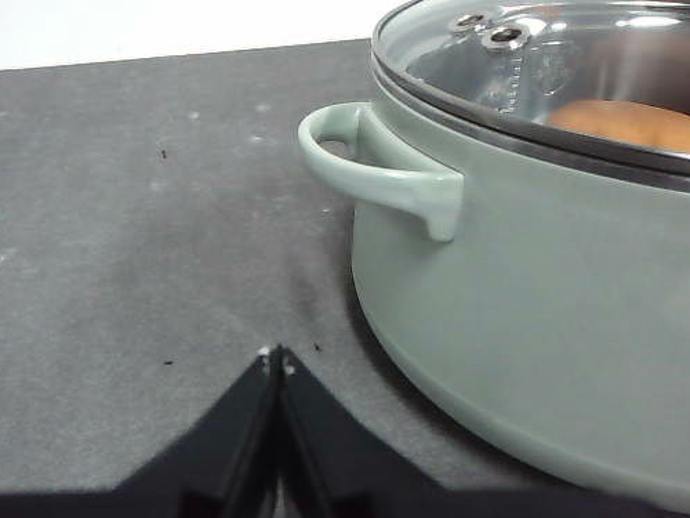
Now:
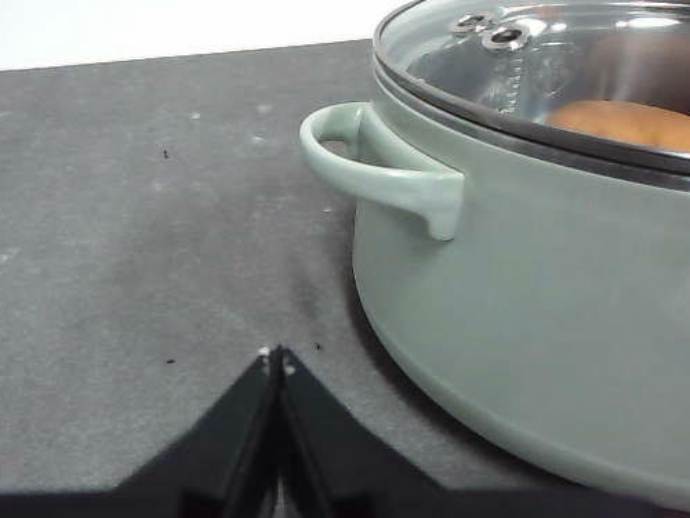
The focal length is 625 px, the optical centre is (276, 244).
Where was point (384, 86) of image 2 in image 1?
[383, 86]
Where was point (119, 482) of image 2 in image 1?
[117, 484]
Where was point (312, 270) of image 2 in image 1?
[311, 270]
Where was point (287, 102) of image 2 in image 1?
[286, 102]
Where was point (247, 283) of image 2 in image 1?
[246, 284]
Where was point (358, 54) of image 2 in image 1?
[357, 54]
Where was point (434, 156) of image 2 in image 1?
[433, 157]
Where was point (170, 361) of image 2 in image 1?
[168, 362]
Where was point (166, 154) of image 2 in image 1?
[164, 153]
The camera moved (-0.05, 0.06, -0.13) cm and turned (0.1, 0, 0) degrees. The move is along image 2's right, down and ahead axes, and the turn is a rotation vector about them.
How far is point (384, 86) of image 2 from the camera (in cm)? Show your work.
Match in image 1: (383, 86)
Lens distortion: small
Corrected for the turn = (383, 86) rotated by (-0.1, 0, 0) degrees = (383, 87)
Shift in x = 383 − 384 = -1 px, too small to triangulate
Depth by eye ≈ 24.0 cm
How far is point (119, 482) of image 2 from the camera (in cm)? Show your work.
Match in image 1: (117, 484)
Lens distortion: small
Corrected for the turn = (117, 484) rotated by (-0.1, 0, 0) degrees = (117, 485)
Shift in y = 485 − 482 = 3 px, too small to triangulate
Depth by eye ≈ 25.5 cm
